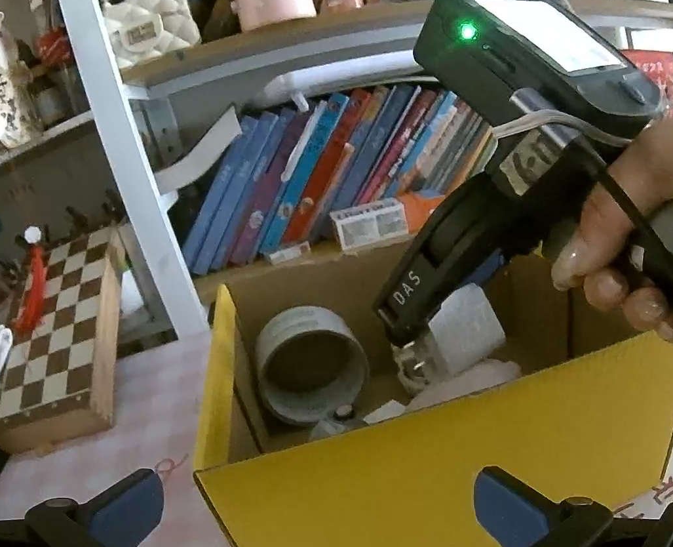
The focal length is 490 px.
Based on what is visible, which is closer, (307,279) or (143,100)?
(307,279)

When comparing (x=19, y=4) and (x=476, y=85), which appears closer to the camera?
(x=476, y=85)

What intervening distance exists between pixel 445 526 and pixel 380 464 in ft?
0.187

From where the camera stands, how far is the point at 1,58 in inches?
17.63

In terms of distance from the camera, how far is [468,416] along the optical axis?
0.178 m

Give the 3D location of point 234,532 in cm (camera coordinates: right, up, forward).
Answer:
(-4.3, -10.7, 18.1)

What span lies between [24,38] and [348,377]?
0.715 m

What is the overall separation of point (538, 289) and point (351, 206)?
1.113 ft

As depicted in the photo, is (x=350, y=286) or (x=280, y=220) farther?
(x=280, y=220)

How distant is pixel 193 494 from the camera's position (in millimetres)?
318

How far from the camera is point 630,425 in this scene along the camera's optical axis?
201 mm

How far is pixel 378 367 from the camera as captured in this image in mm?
406

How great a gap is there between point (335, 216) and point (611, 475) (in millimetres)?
469

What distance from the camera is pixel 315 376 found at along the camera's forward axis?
0.399m

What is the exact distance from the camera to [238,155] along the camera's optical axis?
2.017 ft

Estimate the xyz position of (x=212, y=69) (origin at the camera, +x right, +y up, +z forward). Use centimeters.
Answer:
(-16.1, 27.8, 60.4)

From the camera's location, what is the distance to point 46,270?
21.45 inches

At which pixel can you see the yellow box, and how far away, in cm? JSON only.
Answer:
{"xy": [384, 519], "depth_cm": 19.0}
